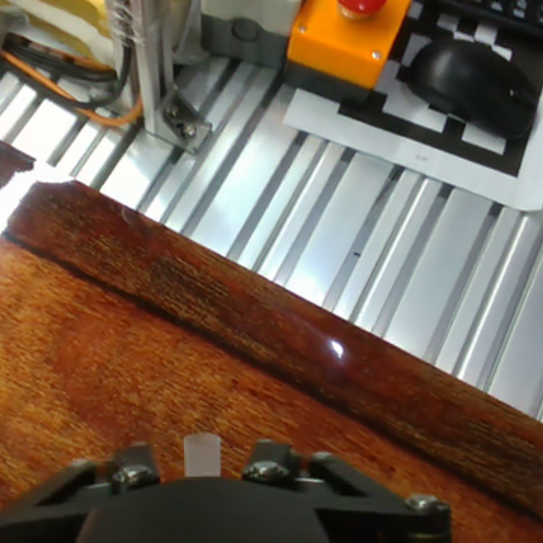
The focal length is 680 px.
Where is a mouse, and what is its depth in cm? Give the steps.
Position in the image: (471, 83)
Endpoints: (414, 58), (535, 108)
Size in the image = √((535 - 414)² + (108 - 58)²) = 131 px
True size ≈ 10.2 cm
Depth = focal length × true size / size in the image = 680 × 10.2 / 131 = 52.9 cm
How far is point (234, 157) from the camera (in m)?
0.538
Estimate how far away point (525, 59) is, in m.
0.578
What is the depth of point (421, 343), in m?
0.490
